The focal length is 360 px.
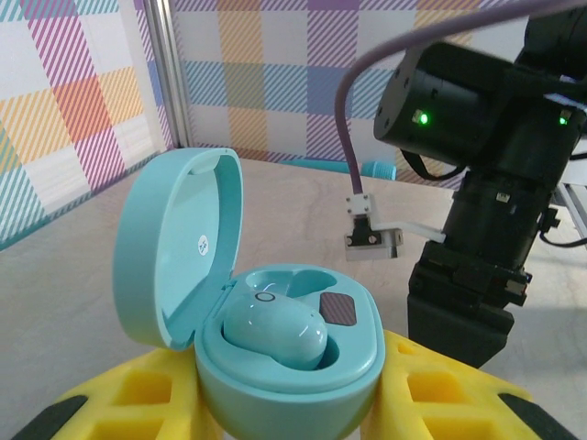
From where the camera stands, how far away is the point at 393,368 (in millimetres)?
67

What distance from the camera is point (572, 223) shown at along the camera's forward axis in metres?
0.496

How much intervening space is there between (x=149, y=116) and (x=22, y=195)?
0.975 ft

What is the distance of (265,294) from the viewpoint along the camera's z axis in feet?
0.243

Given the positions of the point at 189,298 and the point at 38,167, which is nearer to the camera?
the point at 189,298

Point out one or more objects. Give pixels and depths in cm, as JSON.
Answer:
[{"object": "light blue charging case", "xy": [292, 405], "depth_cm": 5.7}]

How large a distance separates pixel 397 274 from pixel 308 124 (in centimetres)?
39.7

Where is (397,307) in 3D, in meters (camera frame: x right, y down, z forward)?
(0.114, 0.090, 0.374)

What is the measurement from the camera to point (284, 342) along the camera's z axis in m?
0.064

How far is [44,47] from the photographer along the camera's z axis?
51.6 cm

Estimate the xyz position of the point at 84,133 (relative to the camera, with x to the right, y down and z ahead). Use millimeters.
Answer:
(-341, -147, 599)

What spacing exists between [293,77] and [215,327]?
67.0 cm

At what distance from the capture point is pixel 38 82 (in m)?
0.517

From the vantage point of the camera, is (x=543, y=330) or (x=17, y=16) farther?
(x=17, y=16)

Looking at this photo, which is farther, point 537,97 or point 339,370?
point 537,97

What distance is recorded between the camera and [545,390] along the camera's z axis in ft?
0.961

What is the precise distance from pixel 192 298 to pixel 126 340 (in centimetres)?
30.4

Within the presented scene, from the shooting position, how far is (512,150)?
22.4 cm
